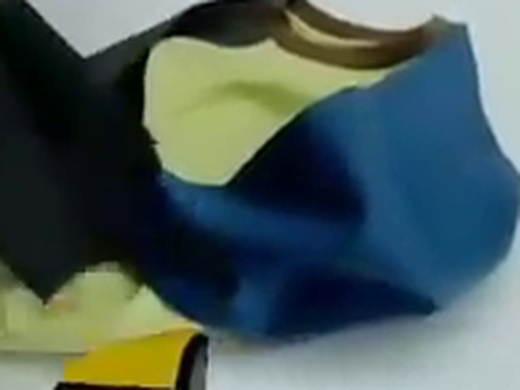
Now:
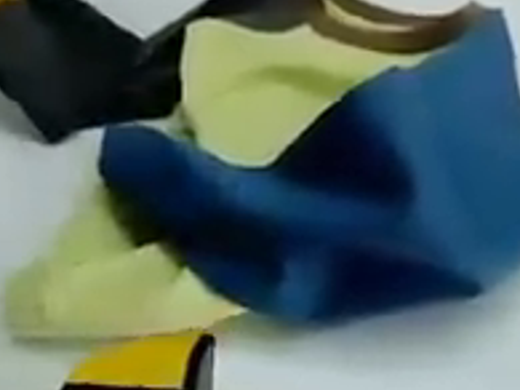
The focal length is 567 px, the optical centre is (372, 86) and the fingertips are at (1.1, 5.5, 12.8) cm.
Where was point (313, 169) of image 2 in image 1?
[268, 187]
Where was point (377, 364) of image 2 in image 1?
[335, 380]
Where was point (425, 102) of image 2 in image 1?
[381, 120]
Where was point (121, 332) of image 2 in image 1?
[81, 347]
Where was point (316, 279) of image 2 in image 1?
[270, 296]
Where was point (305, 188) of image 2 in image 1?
[260, 206]
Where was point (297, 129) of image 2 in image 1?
[254, 147]
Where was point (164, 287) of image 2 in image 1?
[122, 303]
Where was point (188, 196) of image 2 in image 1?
[145, 212]
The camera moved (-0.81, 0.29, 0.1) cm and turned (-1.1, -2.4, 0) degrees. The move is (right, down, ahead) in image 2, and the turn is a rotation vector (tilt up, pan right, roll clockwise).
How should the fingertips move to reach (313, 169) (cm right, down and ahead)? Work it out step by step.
Same point in image 1: (268, 187)
Lens distortion: too large to triangulate
Estimated depth ~ 20.7 cm
Right of the camera = (x - centre x) * depth / focal length = (313 - 372) * 20.7 / 567 = -2.2 cm
Down from the camera = (y - centre y) * depth / focal length = (169 - 86) * 20.7 / 567 = 3.0 cm
From the fingertips = (right, down, depth) - fingertips = (-2.2, 3.0, 20.7) - (1.1, 5.5, 12.8) = (-3.3, -2.5, 7.9) cm
Between the fingers? no
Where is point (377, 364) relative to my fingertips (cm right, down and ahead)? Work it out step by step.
Same point in image 1: (335, 380)
Lens distortion: too large to triangulate
Estimated depth ~ 19.9 cm
Right of the camera ~ 0.2 cm
Down from the camera ~ 10.7 cm
From the fingertips = (right, down, depth) - fingertips = (0.2, 10.7, 19.9) - (1.1, 5.5, 12.8) = (-0.9, 5.2, 7.1) cm
Between the fingers? no
